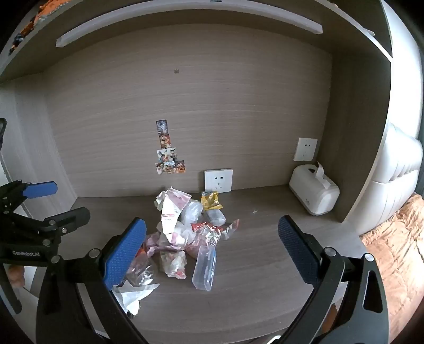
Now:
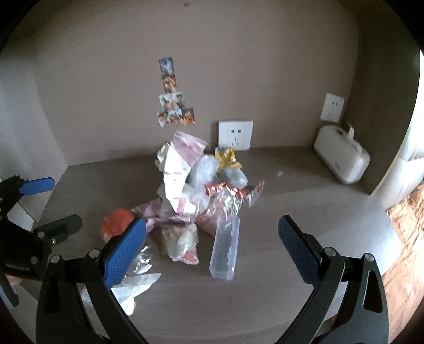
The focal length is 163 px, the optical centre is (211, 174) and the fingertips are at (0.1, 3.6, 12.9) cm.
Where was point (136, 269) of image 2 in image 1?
[141, 281]
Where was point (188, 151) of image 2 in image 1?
[178, 200]
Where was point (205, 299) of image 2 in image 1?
[190, 303]
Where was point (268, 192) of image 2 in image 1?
[242, 227]
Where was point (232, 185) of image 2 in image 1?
[212, 223]
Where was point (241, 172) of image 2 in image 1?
[220, 213]
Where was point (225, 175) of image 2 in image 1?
[207, 215]
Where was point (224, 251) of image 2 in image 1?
[202, 269]
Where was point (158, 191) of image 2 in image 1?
[157, 226]
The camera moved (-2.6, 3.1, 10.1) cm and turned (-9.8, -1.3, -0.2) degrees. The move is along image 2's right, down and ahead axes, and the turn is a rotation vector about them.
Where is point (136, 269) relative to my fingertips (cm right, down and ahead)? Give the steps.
Same point in image 1: (141, 281)
Lens distortion: too large to triangulate
Depth by eye ≈ 19.7 cm
Right of the camera ≈ -11.3 cm
Down from the camera ≈ 14.4 cm
From the fingertips = (right, down, depth) - fingertips = (-11.3, 14.4, 19.7) - (0.1, 3.6, 12.9) = (-11.4, 10.8, 6.8) cm
Is that point where the fingertips would close? no
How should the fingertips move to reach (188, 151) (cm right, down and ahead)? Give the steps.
Same point in image 1: (178, 200)
Lens distortion: small
Without the rotation = (178, 200) rotated by (9.8, 1.3, 0.2) degrees = (182, 172)
Shift in y = 172 - 151 = 21 px
Pixels from centre = 172 - 174 = -2 px
Depth = (focal length × move down - pixels from centre × move ahead) / shift = (163 × 3.1 - (-2) × 10.1) / 21 = (505.3 - (-20.2)) / 21 = 525.5 / 21 = 25.0 cm
Right of the camera = (x - centre x) × depth / focal length = (188 - 211) × 25.0 / 163 = -3.5 cm
Down from the camera = (y - centre y) × depth / focal length = (151 - 174) × 25.0 / 163 = -3.5 cm
From the fingertips = (right, down, depth) - fingertips = (-3.5, -3.5, 25.0) - (0.1, 3.6, 12.9) = (-3.6, -7.1, 12.1) cm
Is that point where the fingertips would close? no
